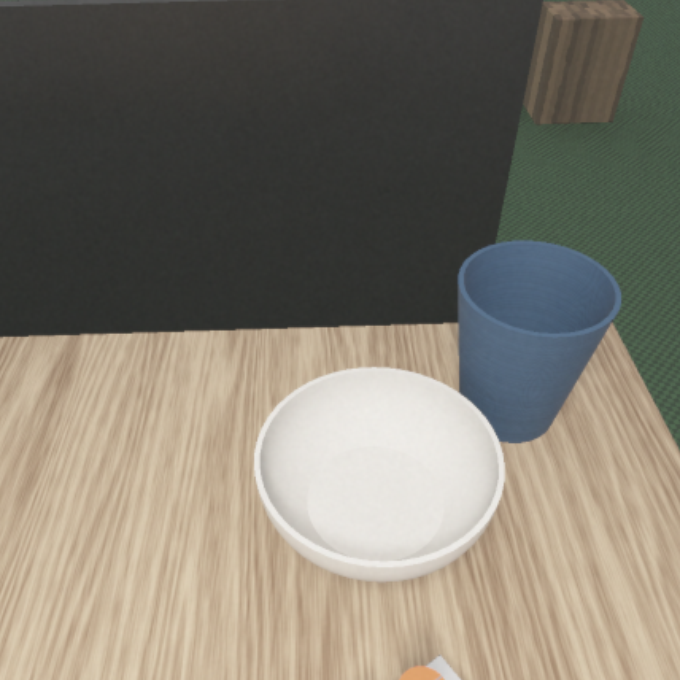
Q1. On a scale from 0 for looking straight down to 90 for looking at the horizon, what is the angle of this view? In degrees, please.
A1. 48 degrees

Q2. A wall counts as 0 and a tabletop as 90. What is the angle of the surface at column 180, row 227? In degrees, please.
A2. 0 degrees

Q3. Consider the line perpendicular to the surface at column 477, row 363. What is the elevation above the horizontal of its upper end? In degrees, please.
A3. 8 degrees

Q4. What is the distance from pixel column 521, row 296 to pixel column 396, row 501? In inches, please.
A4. 6.1 inches

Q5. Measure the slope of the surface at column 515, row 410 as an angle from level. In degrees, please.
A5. 82 degrees

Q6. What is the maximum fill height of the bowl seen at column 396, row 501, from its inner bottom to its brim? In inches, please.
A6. 1.7 inches

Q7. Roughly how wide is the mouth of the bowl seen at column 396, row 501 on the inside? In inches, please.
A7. 5.1 inches

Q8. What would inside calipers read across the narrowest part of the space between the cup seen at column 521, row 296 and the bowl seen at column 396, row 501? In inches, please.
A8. 0.6 inches

